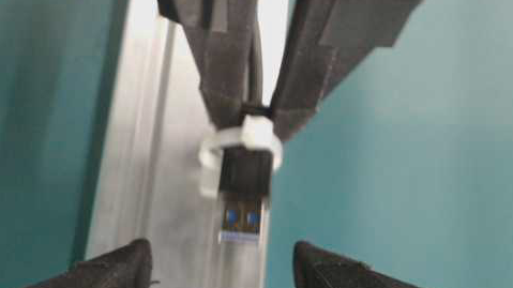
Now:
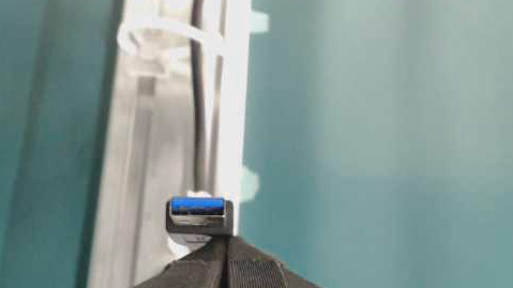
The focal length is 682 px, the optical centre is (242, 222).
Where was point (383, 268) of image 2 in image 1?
[443, 227]
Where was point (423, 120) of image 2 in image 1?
[493, 57]
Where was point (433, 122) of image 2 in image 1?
[504, 60]
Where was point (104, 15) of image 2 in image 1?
out of view
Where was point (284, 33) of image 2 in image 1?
out of view
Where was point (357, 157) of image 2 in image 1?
[414, 96]
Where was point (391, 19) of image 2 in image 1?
out of view
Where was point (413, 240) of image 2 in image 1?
[479, 196]
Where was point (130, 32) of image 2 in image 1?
out of view
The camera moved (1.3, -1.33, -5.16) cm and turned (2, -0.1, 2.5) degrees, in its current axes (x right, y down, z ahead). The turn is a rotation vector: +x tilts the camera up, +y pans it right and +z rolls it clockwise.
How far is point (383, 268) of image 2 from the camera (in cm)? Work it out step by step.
In image 1: (443, 227)
Lens distortion: small
Without the rotation = (443, 227) rotated by (-2, 0.1, -2.5) degrees = (445, 242)
Parallax in x = 445 − 383 = 62 px
Pixels from centre = 445 − 242 = 203 px
Depth = (focal length × move right − pixels from centre × move ahead) ÷ parallax = (682 × 1.3 − 203 × (-5.16)) ÷ 62 = (886.6 − (-1047.48)) ÷ 62 = 1934.08 ÷ 62 = 31.2 cm
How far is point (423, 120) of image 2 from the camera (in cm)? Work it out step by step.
In image 1: (493, 57)
Lens distortion: small
Without the rotation = (493, 57) rotated by (-2, 0.1, -2.5) degrees = (485, 71)
Parallax in x = 485 − 423 = 62 px
Pixels from centre = 485 − 242 = 243 px
Depth = (focal length × move right − pixels from centre × move ahead) ÷ parallax = (682 × 1.3 − 243 × (-5.16)) ÷ 62 = (886.6 − (-1253.88)) ÷ 62 = 2140.48 ÷ 62 = 34.5 cm
